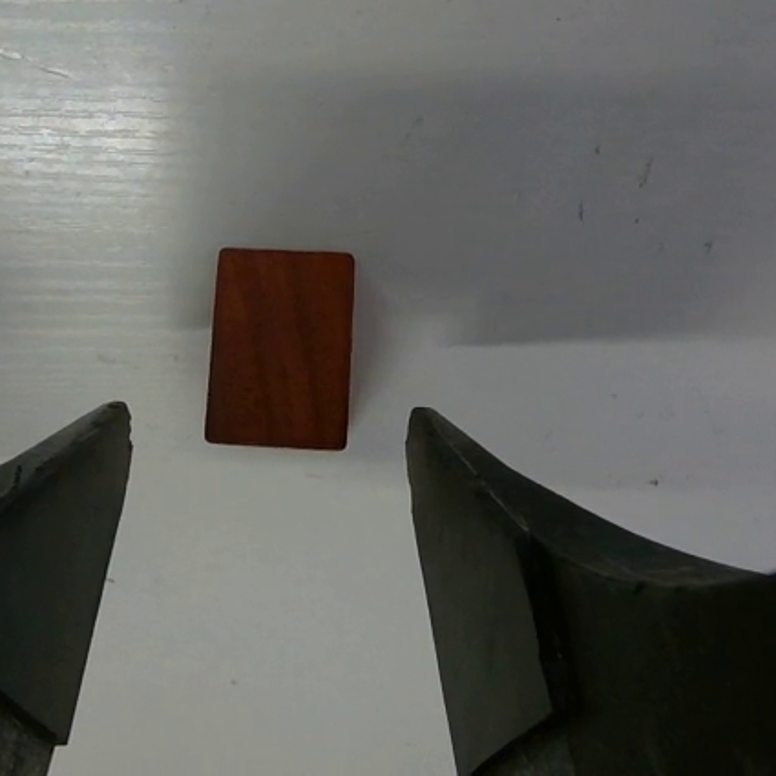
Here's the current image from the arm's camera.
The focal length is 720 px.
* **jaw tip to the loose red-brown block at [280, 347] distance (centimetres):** 1.7
